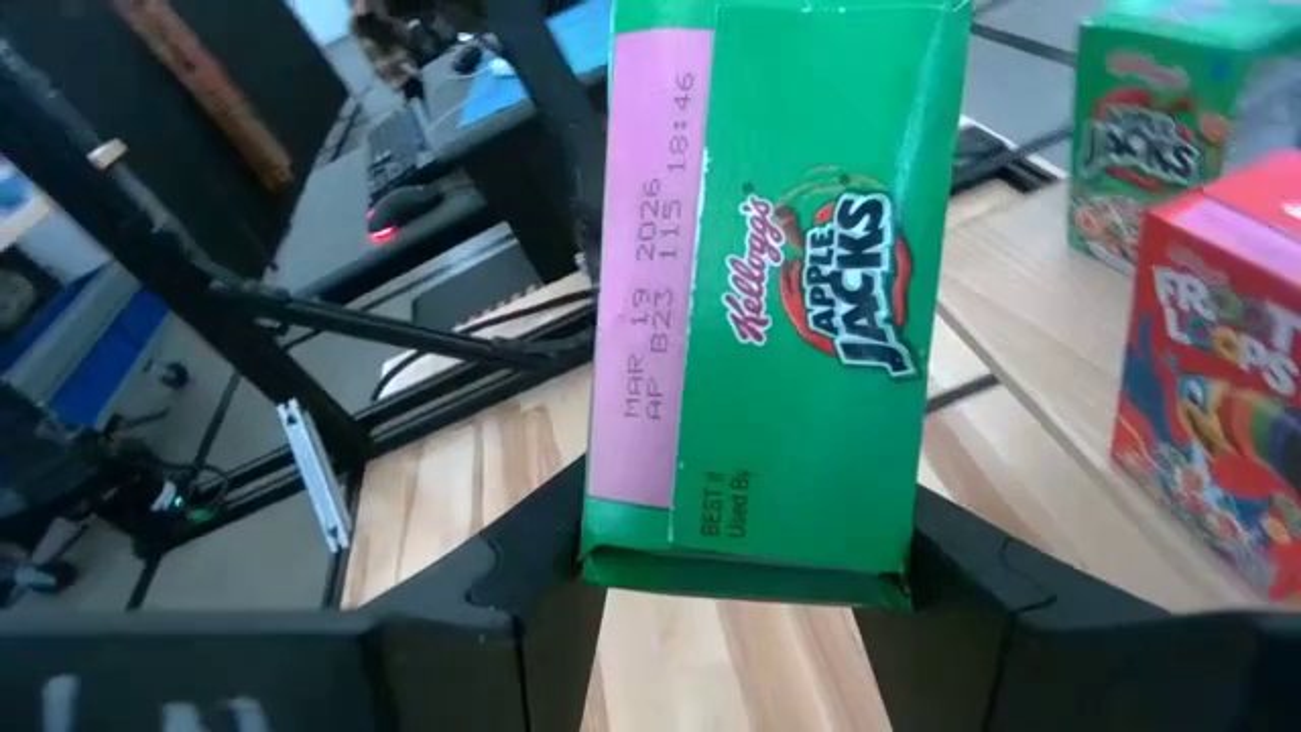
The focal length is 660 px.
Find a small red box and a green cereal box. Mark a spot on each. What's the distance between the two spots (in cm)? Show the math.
Small red box: pixel (1208, 415), depth ≈ 20.1 cm
Green cereal box: pixel (783, 98), depth ≈ 7.3 cm
Offset in the image plane ≈ 16.2 cm
Depth offset = 20.1 - 7.3 = 12.8 cm
Distance = √(offset in the image plane² + depth offset²) = √(16.2² + 12.8²) = 20.6 cm
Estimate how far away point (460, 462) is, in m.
0.656
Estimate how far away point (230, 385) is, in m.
2.833
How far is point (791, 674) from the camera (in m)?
0.399
